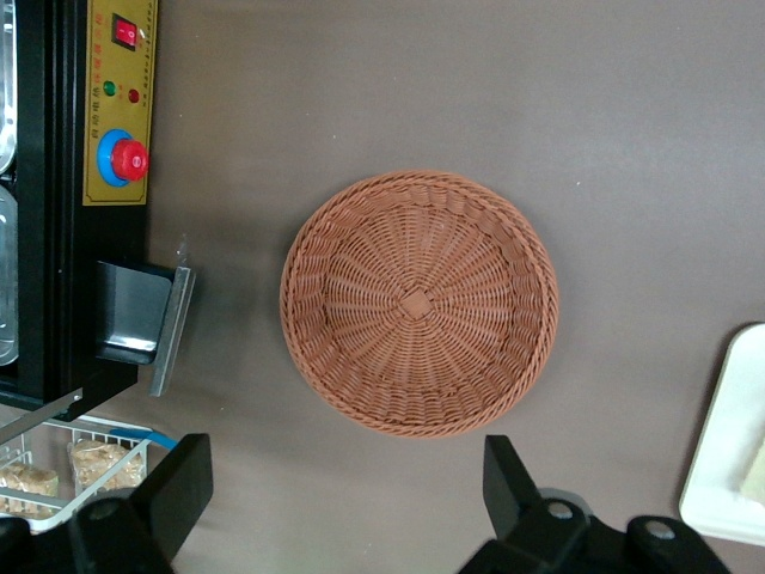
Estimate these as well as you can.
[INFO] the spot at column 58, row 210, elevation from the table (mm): 138
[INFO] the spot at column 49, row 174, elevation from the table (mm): 140
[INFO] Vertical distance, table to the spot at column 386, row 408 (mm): 38
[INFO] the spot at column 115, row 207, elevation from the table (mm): 69
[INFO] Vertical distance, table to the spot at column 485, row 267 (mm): 17
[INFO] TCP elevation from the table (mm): 382
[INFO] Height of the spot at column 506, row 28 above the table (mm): 0
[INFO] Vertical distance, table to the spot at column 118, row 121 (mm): 72
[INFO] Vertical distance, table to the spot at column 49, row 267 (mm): 144
